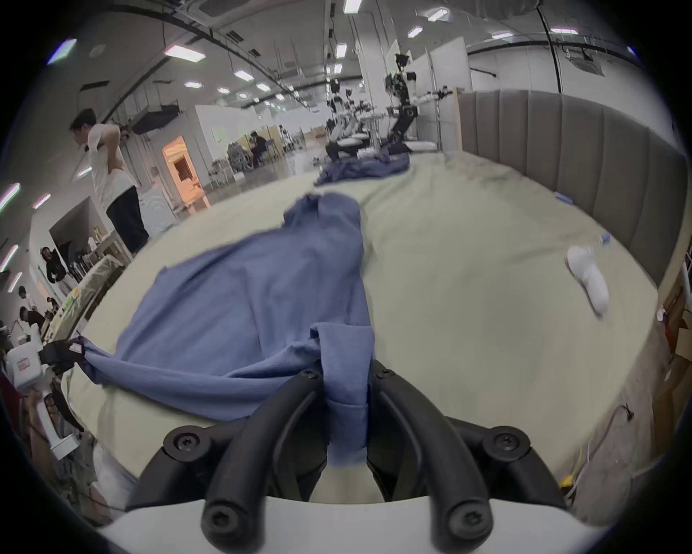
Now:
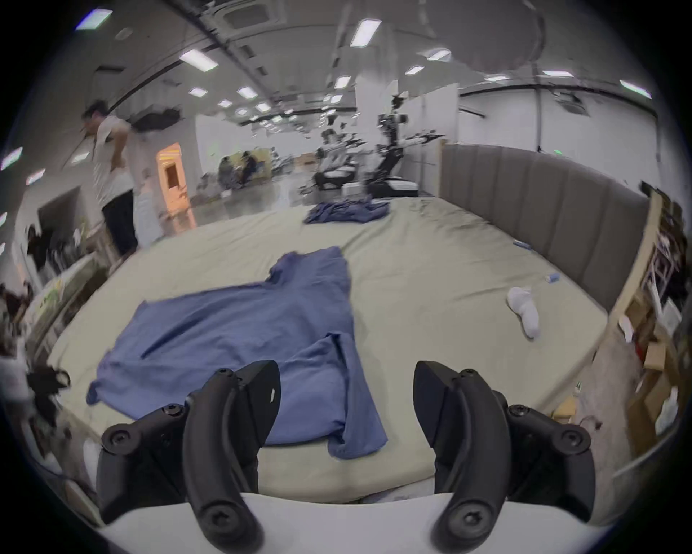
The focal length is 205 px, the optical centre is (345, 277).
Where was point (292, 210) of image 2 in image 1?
[304, 175]
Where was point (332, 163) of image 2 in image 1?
[343, 131]
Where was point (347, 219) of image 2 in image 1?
[363, 176]
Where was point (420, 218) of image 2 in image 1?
[446, 170]
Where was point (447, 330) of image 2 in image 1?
[502, 300]
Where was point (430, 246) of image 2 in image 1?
[463, 198]
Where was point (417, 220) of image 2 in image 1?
[443, 173]
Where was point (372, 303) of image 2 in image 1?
[400, 268]
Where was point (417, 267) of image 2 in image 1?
[452, 221]
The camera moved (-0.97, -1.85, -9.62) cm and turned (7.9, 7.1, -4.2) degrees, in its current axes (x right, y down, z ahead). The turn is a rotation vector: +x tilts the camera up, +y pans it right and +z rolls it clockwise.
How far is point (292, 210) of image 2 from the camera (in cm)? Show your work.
Match in image 1: (304, 175)
Lens distortion: too large to triangulate
Depth ≈ 97.8 cm
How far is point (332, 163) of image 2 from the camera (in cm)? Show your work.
Match in image 1: (343, 131)
Lens distortion: too large to triangulate
Depth ≈ 390.2 cm
